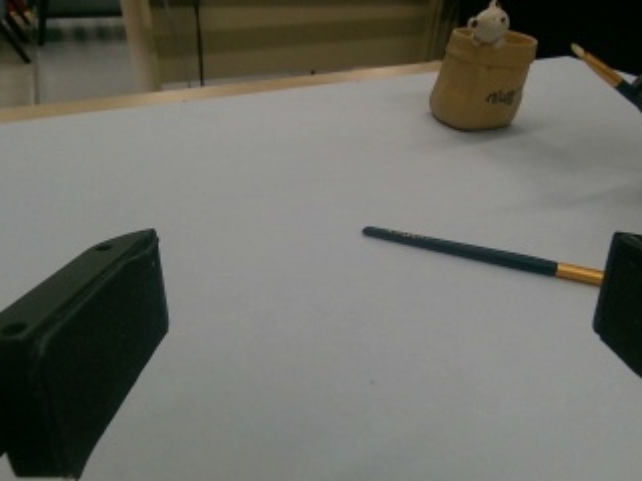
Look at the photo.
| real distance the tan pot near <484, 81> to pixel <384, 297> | 25.3 cm |
